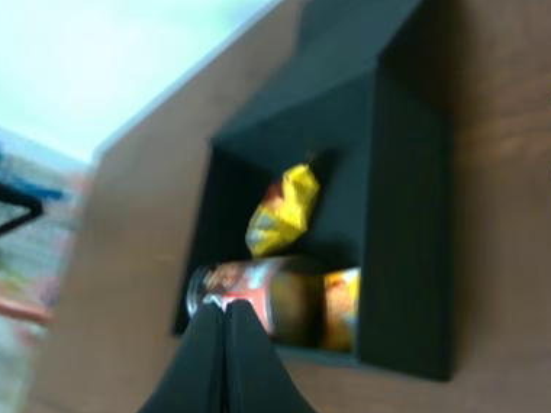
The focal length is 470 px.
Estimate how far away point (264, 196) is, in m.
0.464
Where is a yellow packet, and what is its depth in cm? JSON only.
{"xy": [277, 225], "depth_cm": 39.8}
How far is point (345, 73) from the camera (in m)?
0.321
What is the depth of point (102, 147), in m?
1.074
